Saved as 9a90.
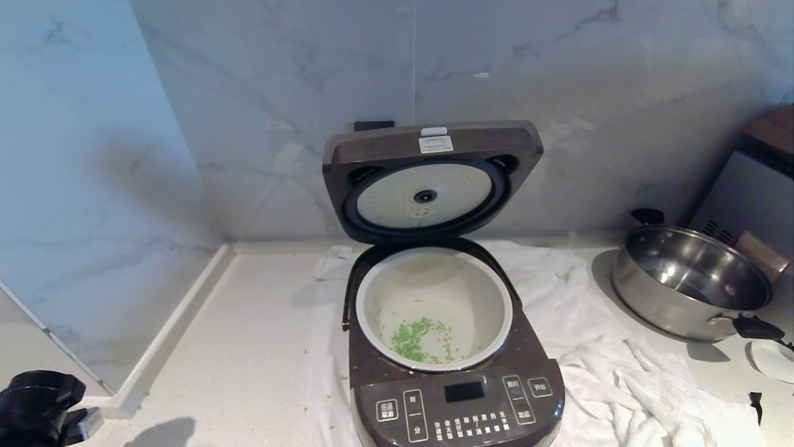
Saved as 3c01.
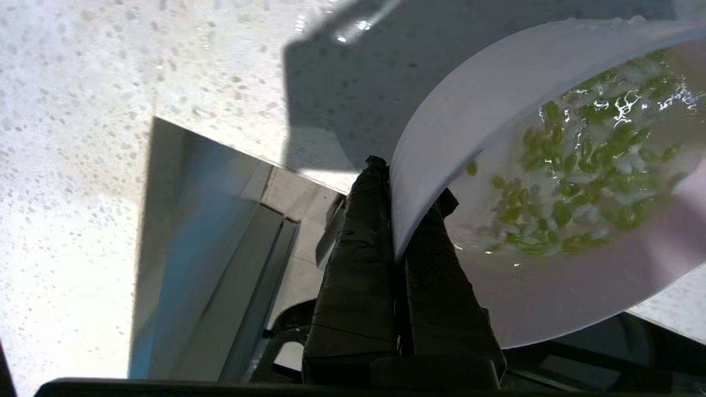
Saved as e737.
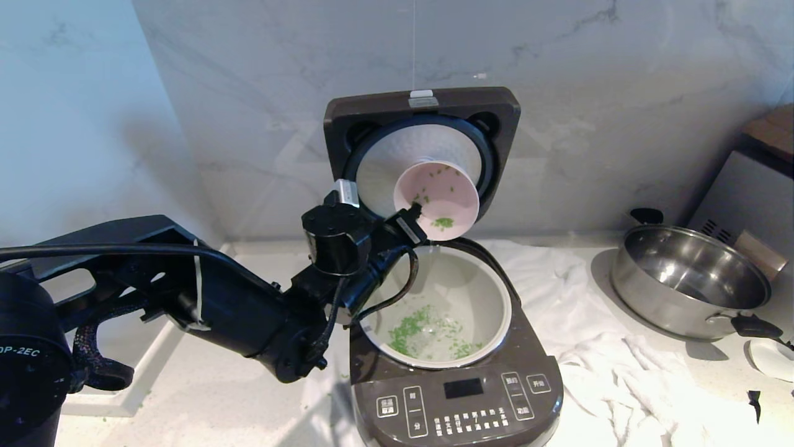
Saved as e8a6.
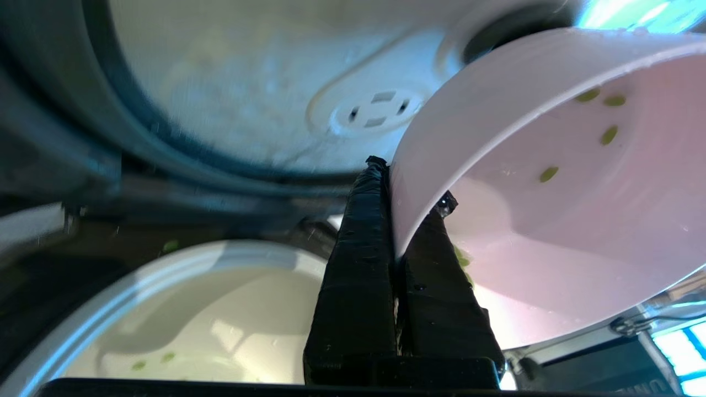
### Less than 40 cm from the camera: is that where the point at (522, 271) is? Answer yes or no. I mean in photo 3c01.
Yes

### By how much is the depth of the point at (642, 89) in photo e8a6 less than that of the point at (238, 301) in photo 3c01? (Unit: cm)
85.7 cm

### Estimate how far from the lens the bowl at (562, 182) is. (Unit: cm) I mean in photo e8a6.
Roughly 15.8 cm

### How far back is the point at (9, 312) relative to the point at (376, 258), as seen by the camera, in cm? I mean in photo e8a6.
Roughly 4.6 cm

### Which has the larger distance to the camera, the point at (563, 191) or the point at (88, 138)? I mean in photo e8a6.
The point at (563, 191)

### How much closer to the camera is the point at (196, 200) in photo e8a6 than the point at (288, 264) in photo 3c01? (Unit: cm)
101.5 cm

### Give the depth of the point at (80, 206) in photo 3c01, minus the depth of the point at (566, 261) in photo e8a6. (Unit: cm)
2.6 cm

